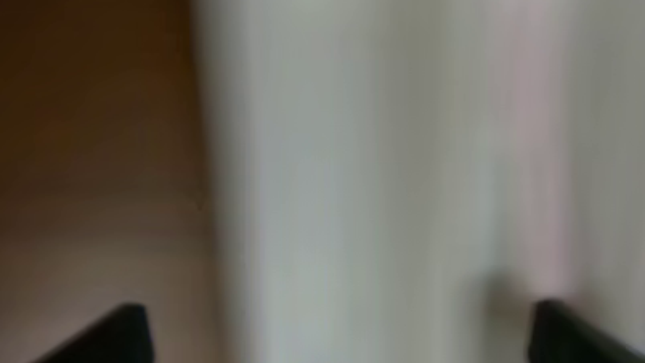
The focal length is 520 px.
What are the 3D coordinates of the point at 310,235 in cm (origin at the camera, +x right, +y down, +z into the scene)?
(-0.6, 2.8, 27.8)

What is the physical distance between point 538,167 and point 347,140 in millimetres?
93

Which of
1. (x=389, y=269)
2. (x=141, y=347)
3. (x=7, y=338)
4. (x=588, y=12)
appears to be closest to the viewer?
(x=141, y=347)

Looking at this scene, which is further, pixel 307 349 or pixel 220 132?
pixel 307 349

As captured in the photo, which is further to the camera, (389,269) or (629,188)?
(389,269)

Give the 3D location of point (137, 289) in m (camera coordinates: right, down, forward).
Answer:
(-0.105, 0.061, 0.307)

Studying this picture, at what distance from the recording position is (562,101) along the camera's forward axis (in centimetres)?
23.5

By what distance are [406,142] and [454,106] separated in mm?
29

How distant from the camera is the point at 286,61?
0.25 metres

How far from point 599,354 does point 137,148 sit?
0.25 metres

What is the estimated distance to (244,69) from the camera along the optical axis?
20.9 cm

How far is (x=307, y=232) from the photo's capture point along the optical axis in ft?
0.91

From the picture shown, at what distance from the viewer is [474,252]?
265 millimetres

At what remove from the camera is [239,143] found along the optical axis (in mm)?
220

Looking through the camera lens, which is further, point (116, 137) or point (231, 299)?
point (231, 299)

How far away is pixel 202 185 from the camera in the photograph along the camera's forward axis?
10.97 inches

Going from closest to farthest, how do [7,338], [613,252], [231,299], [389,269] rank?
[613,252], [389,269], [231,299], [7,338]

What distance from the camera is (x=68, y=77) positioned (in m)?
0.27

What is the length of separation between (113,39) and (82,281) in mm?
142

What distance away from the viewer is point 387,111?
24.9 cm

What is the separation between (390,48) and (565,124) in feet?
0.29

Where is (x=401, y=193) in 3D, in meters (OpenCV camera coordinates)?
(0.040, 0.006, 0.262)

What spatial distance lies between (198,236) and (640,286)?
223mm
